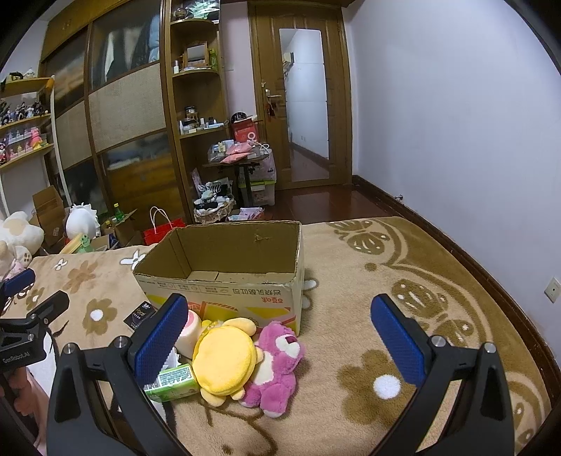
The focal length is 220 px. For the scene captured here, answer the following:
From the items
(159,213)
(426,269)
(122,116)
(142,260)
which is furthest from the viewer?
(159,213)

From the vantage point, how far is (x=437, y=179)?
3.435 ft

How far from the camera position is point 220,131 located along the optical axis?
4.771 feet

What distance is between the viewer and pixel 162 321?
0.076 metres

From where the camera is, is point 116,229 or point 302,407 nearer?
point 302,407

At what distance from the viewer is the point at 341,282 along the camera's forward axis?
0.365m

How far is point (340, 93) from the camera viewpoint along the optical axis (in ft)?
5.619

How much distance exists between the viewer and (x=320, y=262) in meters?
0.423

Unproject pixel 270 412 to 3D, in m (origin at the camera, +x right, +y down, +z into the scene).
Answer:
(-0.010, 0.188, 0.169)

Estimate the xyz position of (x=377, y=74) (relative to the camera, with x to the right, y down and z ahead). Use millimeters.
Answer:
(804, -1300, 1288)

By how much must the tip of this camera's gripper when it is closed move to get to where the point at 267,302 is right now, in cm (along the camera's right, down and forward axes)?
(-1.6, 4.6, 12.1)

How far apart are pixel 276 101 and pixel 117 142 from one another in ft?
4.525

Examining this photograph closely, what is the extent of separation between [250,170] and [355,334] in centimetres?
126.5

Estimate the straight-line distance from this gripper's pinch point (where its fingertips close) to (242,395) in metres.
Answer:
0.161

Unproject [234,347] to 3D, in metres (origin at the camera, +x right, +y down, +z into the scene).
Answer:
(-0.050, 0.126, 0.210)

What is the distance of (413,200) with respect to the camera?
1336mm

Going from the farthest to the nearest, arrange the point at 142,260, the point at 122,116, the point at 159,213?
the point at 159,213
the point at 122,116
the point at 142,260

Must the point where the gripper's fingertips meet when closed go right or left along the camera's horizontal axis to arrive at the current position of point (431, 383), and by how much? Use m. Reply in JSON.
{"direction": "right", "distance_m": 0.045}

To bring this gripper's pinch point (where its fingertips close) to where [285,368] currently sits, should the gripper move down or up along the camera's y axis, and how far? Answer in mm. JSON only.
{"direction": "down", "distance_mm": 111}

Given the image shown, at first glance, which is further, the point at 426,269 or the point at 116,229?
the point at 116,229

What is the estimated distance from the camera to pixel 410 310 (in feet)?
0.943

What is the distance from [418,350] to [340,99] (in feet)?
7.270

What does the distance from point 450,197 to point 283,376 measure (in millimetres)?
1301

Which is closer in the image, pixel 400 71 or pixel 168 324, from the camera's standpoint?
pixel 168 324

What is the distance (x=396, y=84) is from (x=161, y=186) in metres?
1.883

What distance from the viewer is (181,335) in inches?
9.08

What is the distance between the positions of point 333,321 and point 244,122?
5.604ft
